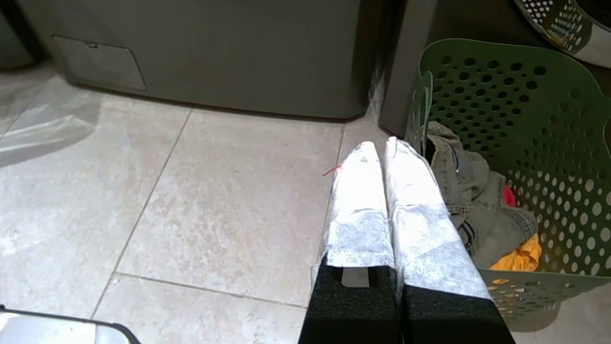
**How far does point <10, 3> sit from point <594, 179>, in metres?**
Approximately 1.125 m

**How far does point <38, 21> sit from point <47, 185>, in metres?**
Approximately 0.315 m

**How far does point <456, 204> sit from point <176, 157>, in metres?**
Approximately 0.581 m

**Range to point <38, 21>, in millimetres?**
Approximately 860 mm

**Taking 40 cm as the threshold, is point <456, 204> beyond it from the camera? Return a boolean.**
True

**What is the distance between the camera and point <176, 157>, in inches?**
Approximately 35.8 in

